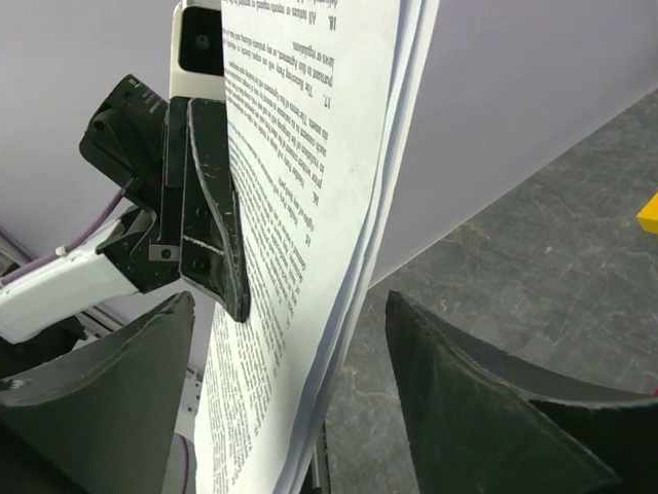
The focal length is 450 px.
Which of the spot at (559,30) and the spot at (276,374) is the camera farther from?
the spot at (559,30)
Which is at less depth: the spot at (231,174) or the spot at (143,346)?
the spot at (143,346)
I want to know how far the spot at (432,133) is from the camera.
roughly 27.6 inches
Give me the depth of the spot at (23,60).
roughly 22.5 inches
